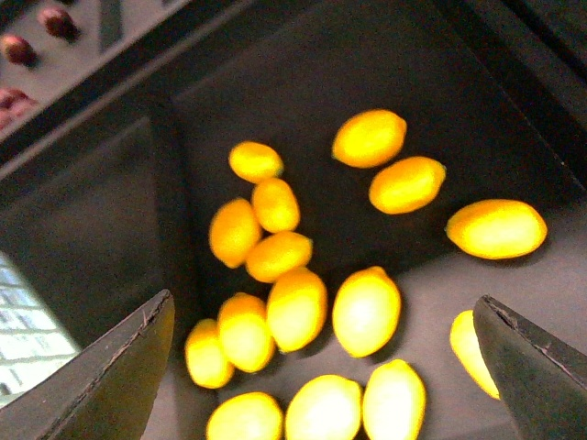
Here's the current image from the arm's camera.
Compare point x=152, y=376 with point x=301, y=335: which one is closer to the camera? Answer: Going with point x=152, y=376.
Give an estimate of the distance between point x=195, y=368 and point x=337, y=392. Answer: 6.9 in
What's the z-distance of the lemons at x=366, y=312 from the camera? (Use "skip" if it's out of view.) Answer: The lemons at x=366, y=312 sits about 14.1 in away.
